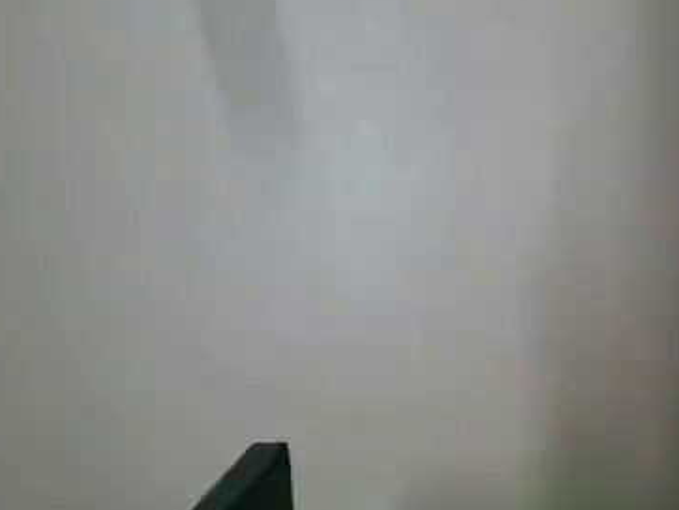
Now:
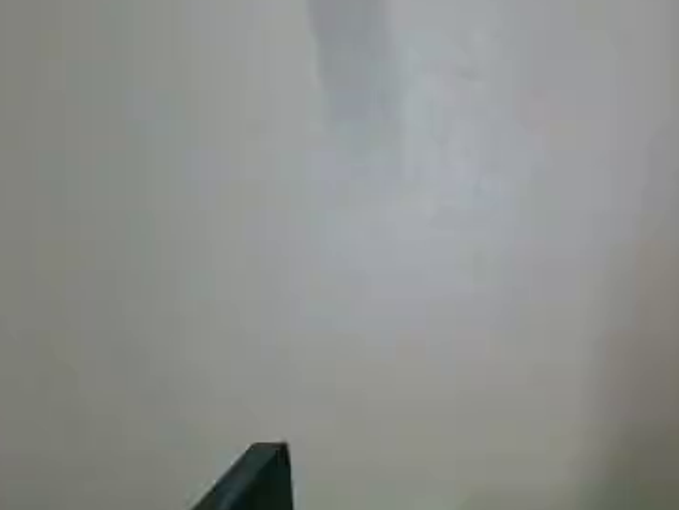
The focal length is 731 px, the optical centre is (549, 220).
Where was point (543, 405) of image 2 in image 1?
[473, 395]
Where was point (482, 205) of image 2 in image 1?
[393, 199]
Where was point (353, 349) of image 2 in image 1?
[276, 355]
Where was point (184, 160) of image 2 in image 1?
[81, 175]
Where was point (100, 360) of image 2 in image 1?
[12, 390]
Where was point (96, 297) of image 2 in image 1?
[1, 324]
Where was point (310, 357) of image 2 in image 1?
[233, 367]
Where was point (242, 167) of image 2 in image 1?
[143, 179]
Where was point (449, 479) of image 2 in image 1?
[386, 477]
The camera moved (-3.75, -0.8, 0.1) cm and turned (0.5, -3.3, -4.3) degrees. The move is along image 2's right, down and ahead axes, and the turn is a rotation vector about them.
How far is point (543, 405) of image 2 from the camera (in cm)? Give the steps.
Match in image 1: (473, 395)
Lens distortion: small
Without the rotation = (473, 395) rotated by (-0.5, 3.3, 4.3) degrees = (502, 396)
Parallax in x = 502 − 543 = -41 px
Pixels from centre = 502 − 549 = -47 px
Depth = (focal length × move right − pixels from centre × move ahead) ÷ parallax = (731 × (-3.75) − (-47) × 0.1) ÷ (-41) = (-2741.25 − (-4.7)) ÷ (-41) = -2736.55 ÷ (-41) = 66.7 cm
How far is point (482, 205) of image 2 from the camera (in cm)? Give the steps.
Match in image 1: (393, 199)
Lens distortion: small
Without the rotation = (393, 199) rotated by (-0.5, 3.3, 4.3) degrees = (438, 196)
Parallax in x = 438 − 482 = -44 px
Pixels from centre = 438 − 549 = -111 px
Depth = (focal length × move right − pixels from centre × move ahead) ÷ parallax = (731 × (-3.75) − (-111) × 0.1) ÷ (-44) = (-2741.25 − (-11.1)) ÷ (-44) = -2730.15 ÷ (-44) = 62.0 cm
